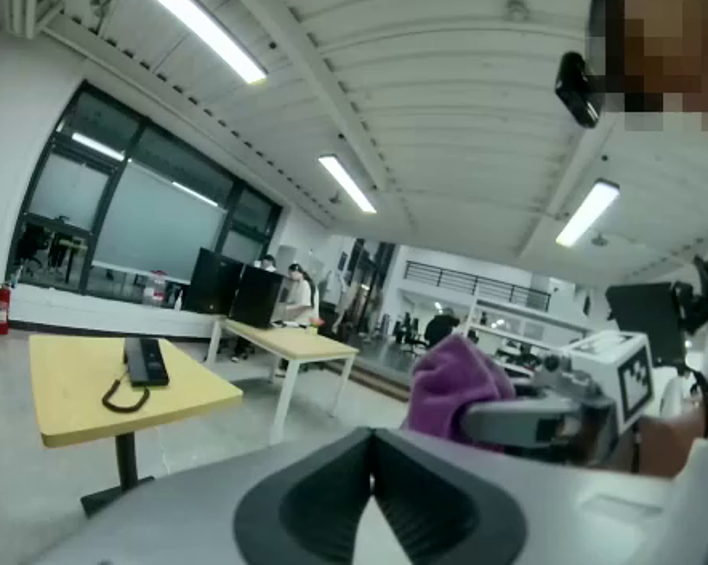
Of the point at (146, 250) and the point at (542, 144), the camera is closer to the point at (542, 144).
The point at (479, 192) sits 2.5 meters from the camera.
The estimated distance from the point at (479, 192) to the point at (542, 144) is 1.0 meters.
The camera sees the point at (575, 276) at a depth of 2.9 meters.
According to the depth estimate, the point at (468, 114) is 1.6 meters from the camera.
